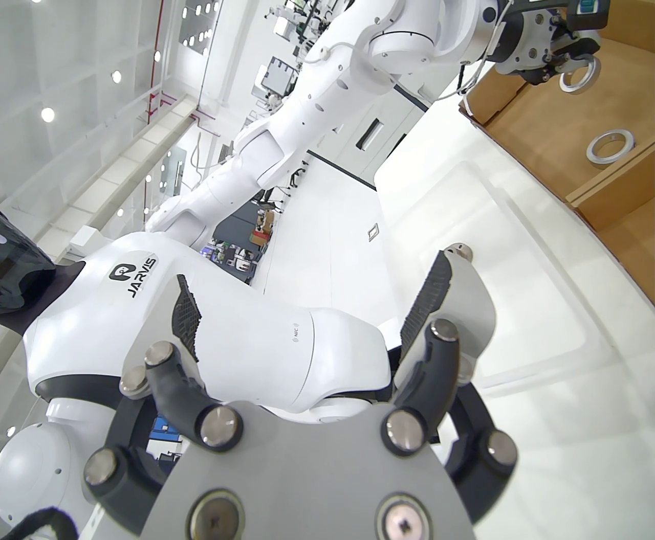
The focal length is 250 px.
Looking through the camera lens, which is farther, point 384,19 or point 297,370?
point 297,370

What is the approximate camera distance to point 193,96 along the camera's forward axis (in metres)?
5.615

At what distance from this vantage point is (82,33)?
3144 mm

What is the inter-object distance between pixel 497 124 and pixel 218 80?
6446 millimetres

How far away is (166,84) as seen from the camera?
5.409 meters

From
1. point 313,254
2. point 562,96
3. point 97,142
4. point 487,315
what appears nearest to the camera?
point 487,315

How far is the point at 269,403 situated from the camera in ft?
1.502

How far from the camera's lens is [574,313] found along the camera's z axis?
0.256 m

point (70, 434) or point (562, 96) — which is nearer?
point (70, 434)

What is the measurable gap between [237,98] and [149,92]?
175.2 centimetres

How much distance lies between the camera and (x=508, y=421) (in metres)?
0.278

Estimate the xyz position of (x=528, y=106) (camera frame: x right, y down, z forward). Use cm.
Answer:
(36.6, -26.4, 38.7)

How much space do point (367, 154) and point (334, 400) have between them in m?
0.877

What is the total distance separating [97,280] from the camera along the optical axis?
0.346 metres

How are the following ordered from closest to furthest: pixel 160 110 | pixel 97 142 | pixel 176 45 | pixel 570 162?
pixel 570 162 → pixel 97 142 → pixel 176 45 → pixel 160 110

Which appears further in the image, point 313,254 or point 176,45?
point 176,45

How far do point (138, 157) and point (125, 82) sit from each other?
1.358m

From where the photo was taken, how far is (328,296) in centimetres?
253.1

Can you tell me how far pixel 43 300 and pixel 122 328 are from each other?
16.4 centimetres

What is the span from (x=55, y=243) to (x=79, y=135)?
73.31 inches

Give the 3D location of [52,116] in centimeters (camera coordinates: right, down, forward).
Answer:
(-386.2, -212.0, 331.4)

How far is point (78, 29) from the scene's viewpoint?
3037 millimetres

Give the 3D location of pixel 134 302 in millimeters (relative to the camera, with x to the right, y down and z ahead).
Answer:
(-248, 58, 333)
